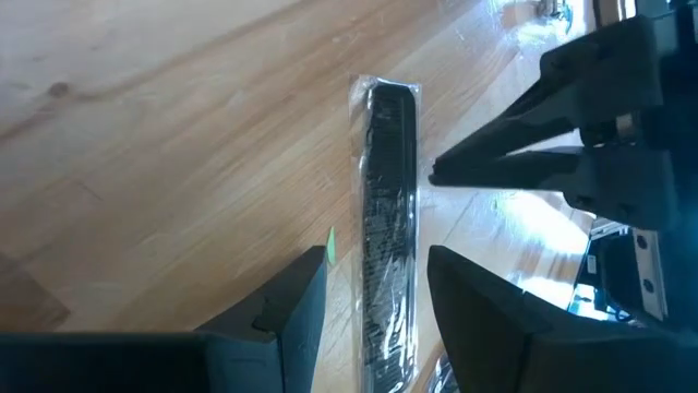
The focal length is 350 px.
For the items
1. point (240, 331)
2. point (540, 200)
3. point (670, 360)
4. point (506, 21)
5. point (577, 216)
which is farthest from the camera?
point (577, 216)

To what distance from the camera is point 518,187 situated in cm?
13.5

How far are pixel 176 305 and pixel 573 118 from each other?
0.452ft

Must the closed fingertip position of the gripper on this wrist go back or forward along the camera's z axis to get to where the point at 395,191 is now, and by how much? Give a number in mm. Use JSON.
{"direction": "forward", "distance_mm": 32}

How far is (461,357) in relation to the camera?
8.2cm

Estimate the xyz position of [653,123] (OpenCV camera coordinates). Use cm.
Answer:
(10.7, -2.7, 12.3)

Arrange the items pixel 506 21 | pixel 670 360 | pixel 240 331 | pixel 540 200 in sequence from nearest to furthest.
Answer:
pixel 670 360 → pixel 240 331 → pixel 506 21 → pixel 540 200

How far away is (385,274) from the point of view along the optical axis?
141 millimetres

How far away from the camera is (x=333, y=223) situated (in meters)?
0.118

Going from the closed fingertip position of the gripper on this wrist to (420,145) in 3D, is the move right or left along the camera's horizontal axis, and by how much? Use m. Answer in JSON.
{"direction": "right", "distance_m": 0.019}

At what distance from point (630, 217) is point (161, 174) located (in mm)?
153

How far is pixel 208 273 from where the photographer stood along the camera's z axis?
8.8cm

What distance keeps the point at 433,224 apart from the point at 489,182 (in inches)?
1.49

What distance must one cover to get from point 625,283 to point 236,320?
7.26 inches

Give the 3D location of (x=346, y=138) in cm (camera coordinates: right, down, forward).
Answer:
(-0.2, -2.1, 11.8)

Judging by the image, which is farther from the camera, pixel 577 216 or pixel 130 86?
pixel 577 216

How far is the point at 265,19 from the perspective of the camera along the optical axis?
9.2 cm

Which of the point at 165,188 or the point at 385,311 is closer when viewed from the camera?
the point at 165,188

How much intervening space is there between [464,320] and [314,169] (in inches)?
2.36

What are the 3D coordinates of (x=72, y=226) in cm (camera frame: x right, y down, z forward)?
(-5.3, 0.5, 6.7)

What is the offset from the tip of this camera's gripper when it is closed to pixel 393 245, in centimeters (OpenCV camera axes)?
(0.7, -0.1, 3.4)

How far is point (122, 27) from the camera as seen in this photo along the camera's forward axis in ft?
0.228

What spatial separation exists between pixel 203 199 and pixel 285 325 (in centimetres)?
4.1

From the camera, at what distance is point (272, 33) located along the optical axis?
3.71 inches

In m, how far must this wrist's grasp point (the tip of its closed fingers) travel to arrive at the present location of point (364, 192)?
0.029

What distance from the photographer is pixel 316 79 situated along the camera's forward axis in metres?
0.107

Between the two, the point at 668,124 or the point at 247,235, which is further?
the point at 668,124
